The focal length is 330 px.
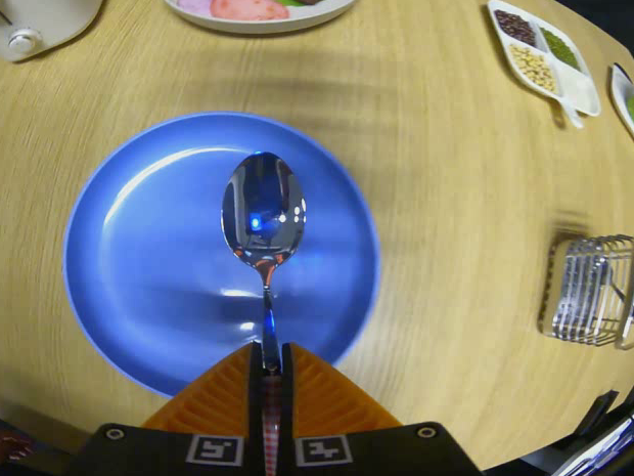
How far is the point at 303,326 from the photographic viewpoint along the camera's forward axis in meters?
0.213

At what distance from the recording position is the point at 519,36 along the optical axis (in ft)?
0.839

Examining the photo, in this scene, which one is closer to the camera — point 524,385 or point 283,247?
point 283,247

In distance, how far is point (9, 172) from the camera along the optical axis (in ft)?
0.664

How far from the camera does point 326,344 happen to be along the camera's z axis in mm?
205

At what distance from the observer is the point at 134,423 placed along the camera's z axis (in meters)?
0.205

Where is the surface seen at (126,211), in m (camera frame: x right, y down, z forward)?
(-0.131, -0.019, 0.204)

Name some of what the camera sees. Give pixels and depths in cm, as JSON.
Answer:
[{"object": "round wooden counter", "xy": [428, 169], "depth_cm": 24.2}]

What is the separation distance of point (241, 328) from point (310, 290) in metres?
0.054

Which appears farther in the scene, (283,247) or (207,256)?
(207,256)

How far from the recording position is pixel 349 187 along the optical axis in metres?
0.204

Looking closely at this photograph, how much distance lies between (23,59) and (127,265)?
0.307 m

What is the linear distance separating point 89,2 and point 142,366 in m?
0.376

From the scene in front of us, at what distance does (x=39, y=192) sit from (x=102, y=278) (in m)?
0.111

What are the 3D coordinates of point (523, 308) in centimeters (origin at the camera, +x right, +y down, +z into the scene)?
(17.8, 7.2, 24.4)

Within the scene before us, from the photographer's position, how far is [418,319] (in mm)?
234

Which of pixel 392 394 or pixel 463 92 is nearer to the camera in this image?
pixel 392 394

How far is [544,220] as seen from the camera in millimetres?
251
